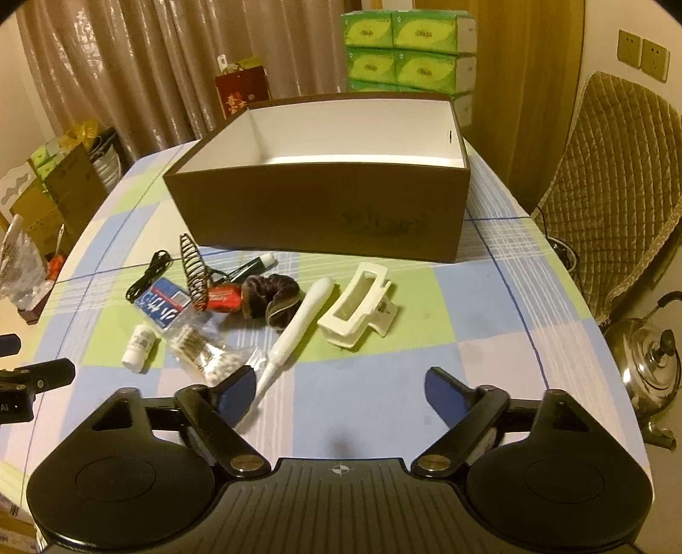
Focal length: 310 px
the point at (495, 59) distance to camera:
56.5 cm
the point at (136, 100) / the point at (206, 516) distance:
174.9 cm
true distance the point at (272, 119) to the point at (220, 516):
55.9 cm
nearer to lens (the point at (136, 100) / the point at (272, 119)):
the point at (272, 119)
the point at (206, 516) vs the point at (163, 345) closest:
the point at (206, 516)
depth to the point at (220, 516):
4.0 cm
